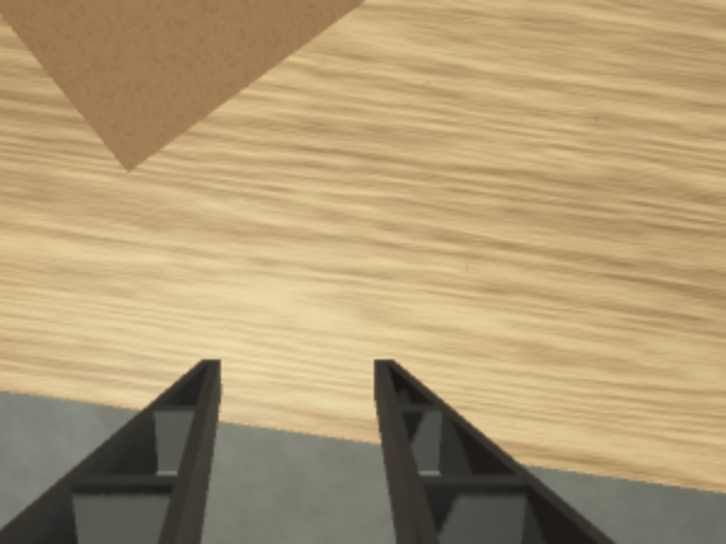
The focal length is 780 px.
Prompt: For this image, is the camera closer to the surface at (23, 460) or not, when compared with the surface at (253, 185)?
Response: Nope

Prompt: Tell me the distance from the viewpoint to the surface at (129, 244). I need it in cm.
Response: 28.7

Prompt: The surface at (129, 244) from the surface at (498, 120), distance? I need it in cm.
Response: 14.3

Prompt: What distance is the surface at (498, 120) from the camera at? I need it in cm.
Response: 27.6

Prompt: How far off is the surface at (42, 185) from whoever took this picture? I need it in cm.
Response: 27.6

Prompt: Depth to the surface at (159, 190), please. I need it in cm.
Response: 28.0

